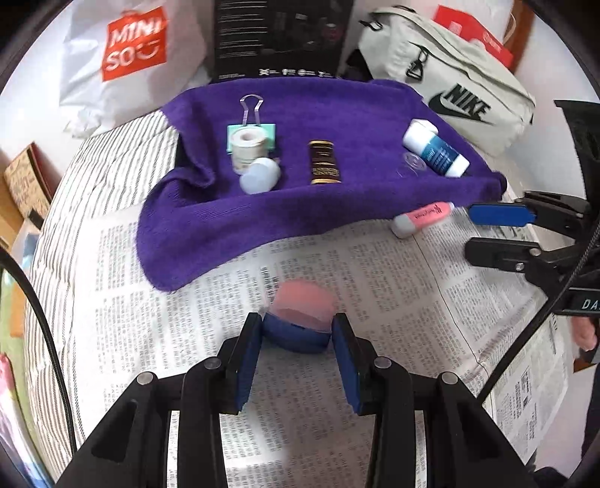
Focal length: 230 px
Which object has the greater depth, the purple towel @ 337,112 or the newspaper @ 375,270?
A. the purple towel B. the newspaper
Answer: A.
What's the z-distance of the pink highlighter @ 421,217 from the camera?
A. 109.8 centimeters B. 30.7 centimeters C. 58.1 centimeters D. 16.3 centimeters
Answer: D.
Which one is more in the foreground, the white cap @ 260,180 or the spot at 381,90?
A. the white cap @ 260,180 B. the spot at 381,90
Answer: A.
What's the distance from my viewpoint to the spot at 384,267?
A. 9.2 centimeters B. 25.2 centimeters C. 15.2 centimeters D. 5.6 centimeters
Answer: C.
